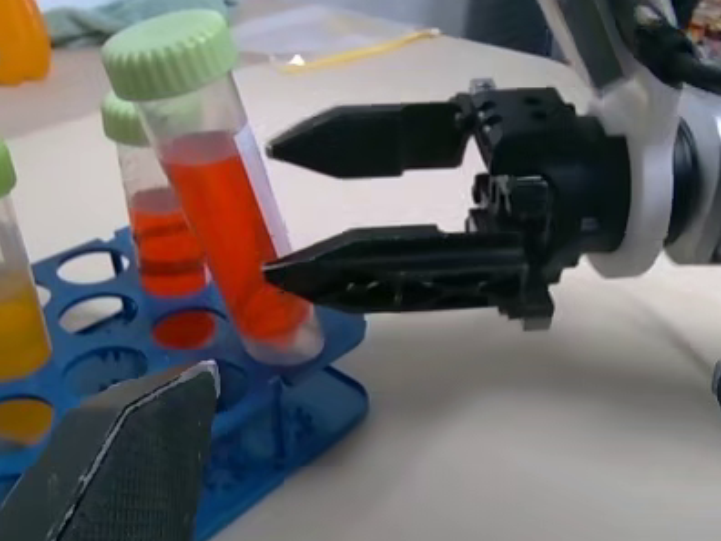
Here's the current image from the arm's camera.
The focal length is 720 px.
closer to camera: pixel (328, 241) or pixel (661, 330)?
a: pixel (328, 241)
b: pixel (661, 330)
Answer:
a
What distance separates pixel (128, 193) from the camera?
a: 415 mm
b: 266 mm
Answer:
b
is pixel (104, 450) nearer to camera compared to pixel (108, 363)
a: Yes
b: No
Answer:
a
